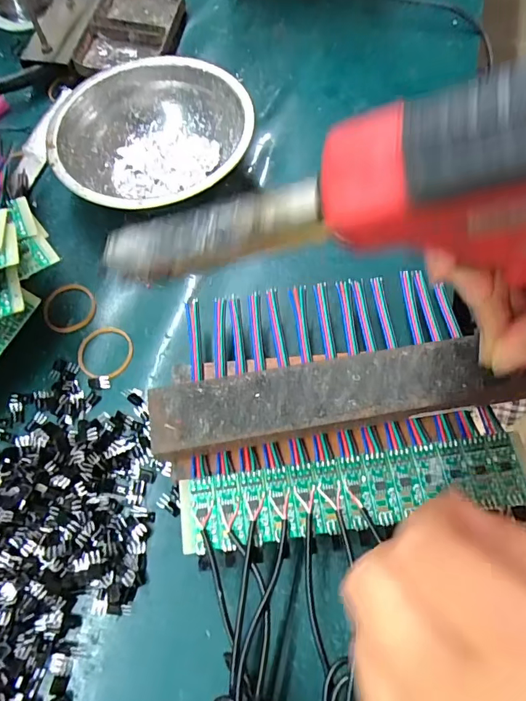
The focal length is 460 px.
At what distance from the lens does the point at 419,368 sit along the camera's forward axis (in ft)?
0.716

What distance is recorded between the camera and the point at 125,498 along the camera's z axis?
230 millimetres

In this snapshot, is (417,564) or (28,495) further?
(28,495)

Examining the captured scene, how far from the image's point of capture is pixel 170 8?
388 millimetres

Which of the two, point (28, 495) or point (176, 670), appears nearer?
point (176, 670)

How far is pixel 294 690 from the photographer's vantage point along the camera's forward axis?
19.7 cm

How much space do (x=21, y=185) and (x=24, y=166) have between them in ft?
0.055

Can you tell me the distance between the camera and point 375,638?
0.408 feet

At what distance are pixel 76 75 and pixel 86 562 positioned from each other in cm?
34.4

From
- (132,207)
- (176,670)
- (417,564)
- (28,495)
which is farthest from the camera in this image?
(132,207)

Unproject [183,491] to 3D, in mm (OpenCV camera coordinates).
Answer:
(-38, 67, 216)

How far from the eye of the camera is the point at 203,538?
20.5 cm

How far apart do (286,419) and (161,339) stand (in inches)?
3.84

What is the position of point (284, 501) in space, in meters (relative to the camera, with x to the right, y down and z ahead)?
(0.010, 0.070, 0.213)

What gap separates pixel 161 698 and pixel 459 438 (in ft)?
0.586

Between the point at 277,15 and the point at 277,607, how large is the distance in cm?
44.3

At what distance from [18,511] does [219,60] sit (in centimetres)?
35.3

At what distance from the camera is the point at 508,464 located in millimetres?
215

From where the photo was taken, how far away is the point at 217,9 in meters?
0.398

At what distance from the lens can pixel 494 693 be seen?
0.314ft

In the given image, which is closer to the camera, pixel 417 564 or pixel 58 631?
pixel 417 564

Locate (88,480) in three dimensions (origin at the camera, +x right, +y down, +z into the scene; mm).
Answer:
(-87, 65, 228)

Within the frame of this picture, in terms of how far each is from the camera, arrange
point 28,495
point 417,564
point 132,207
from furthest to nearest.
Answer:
point 132,207, point 28,495, point 417,564
